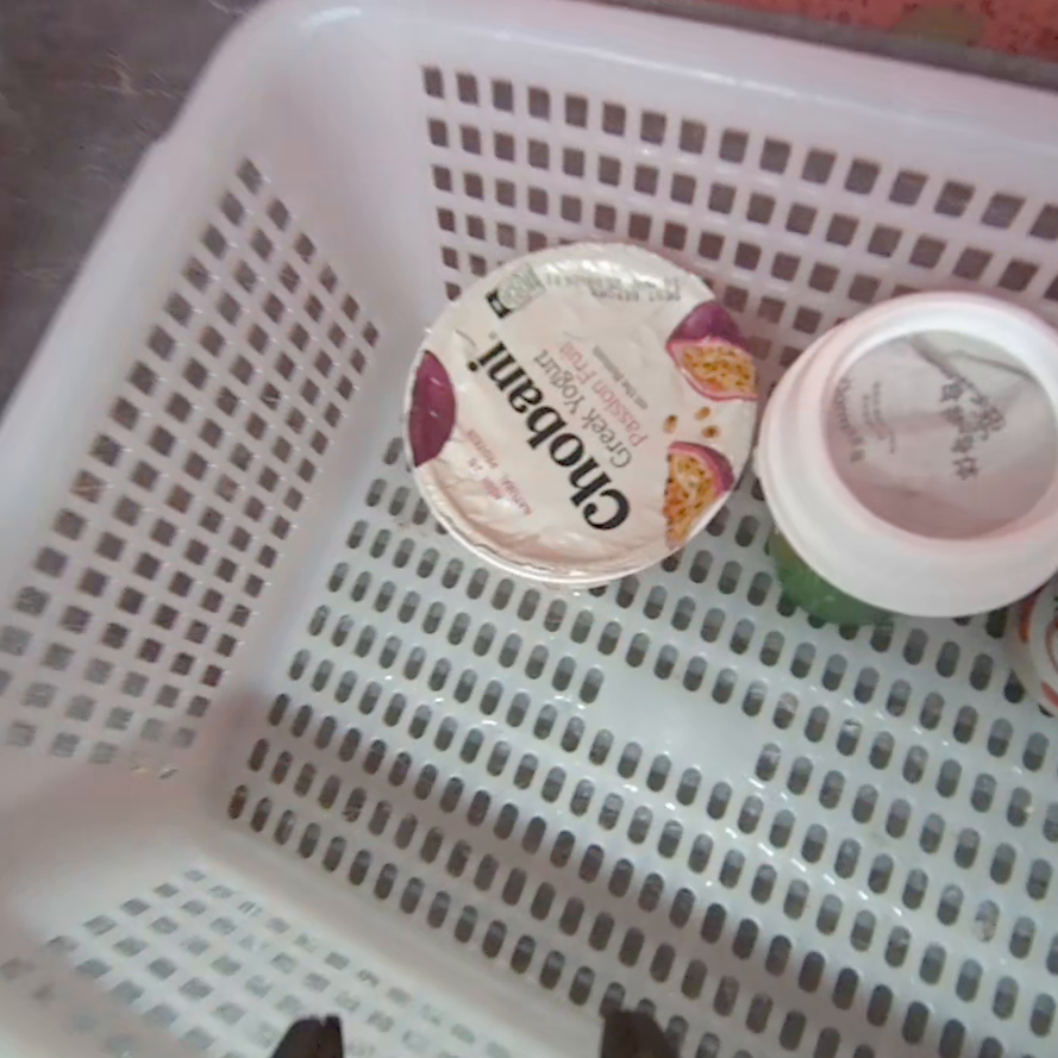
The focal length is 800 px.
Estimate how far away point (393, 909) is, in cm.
25.5
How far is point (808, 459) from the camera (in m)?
0.183
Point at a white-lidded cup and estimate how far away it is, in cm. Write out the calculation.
Position in the image: (930, 456)
Opposite edges: (930, 293), (930, 615)
Apparent size = 615 − 293 = 322 px
Real size ≈ 7.0 cm
Distance = focal length × real size ÷ apparent size = 800 × 7.0 ÷ 322 = 17.4 cm
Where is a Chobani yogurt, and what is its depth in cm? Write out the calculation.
Position in the image: (581, 421)
Opposite edges: (433, 511), (727, 315)
Apparent size = √((727 − 433)² + (511 − 315)²) = 353 px
Real size ≈ 9.4 cm
Distance = focal length × real size ÷ apparent size = 800 × 9.4 ÷ 353 = 21.3 cm
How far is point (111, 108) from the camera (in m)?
0.366
